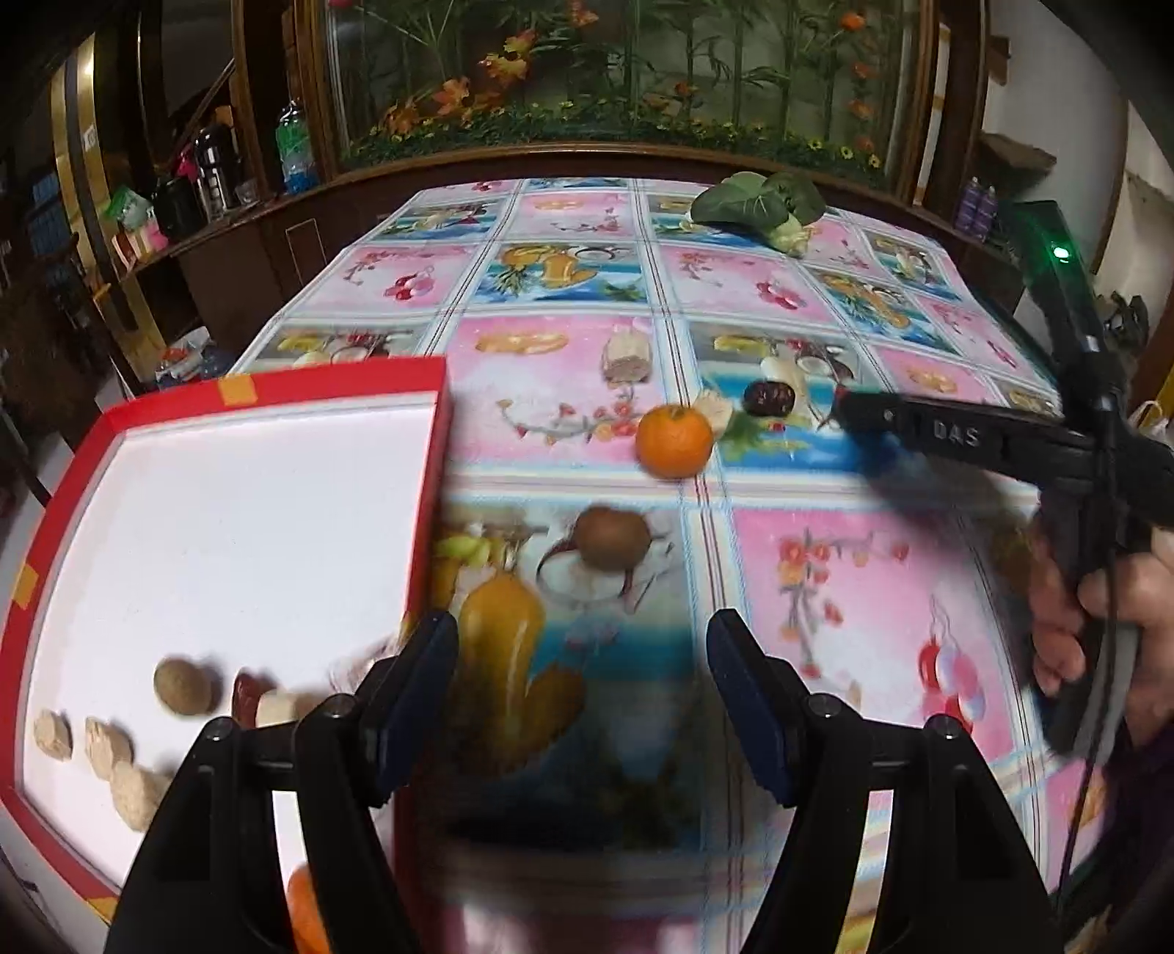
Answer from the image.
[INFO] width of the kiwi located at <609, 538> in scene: 3 cm
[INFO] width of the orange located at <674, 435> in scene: 3 cm
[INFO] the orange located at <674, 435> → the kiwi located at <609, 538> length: 5 cm
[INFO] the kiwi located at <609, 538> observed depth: 15 cm
